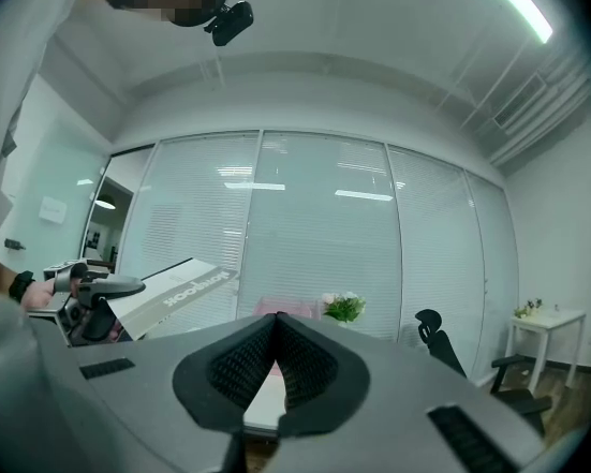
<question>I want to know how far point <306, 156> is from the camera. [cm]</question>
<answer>It's 121.9 centimetres away.</answer>
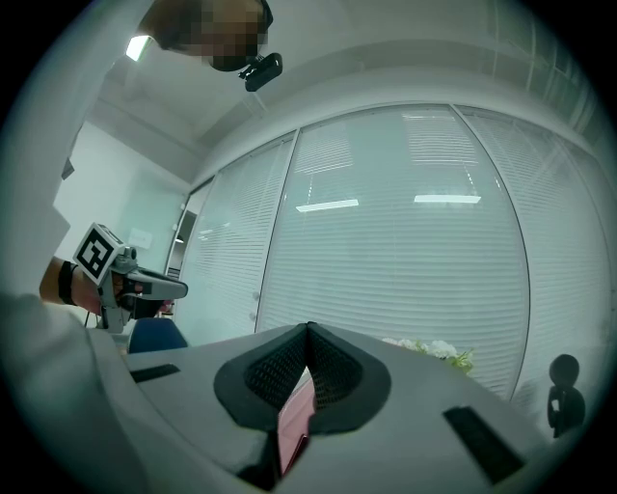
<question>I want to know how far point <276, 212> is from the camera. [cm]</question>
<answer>It's 76.0 centimetres away.</answer>
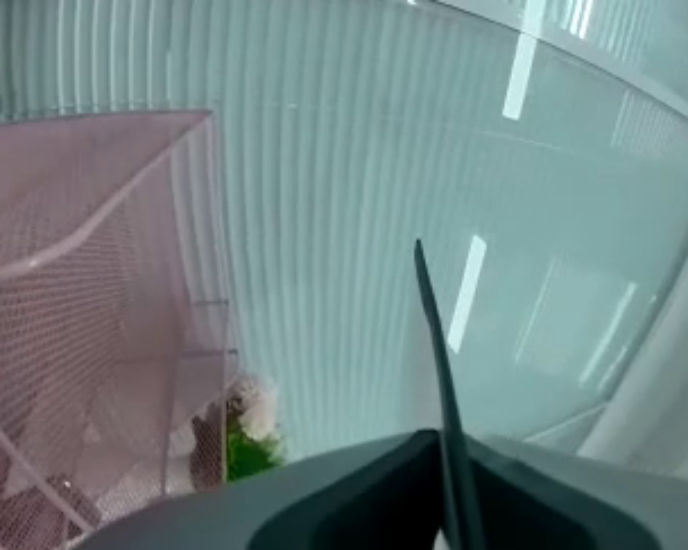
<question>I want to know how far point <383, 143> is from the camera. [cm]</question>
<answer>It's 43.9 centimetres away.</answer>
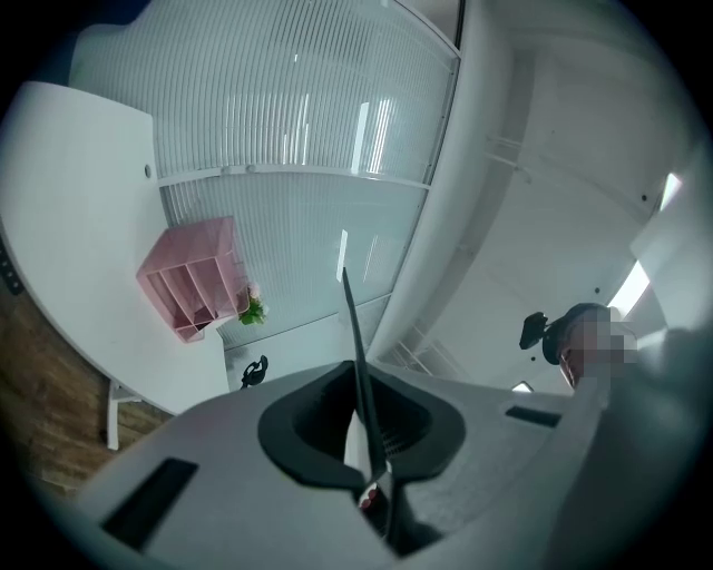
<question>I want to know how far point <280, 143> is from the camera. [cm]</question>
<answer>It's 50.9 centimetres away.</answer>
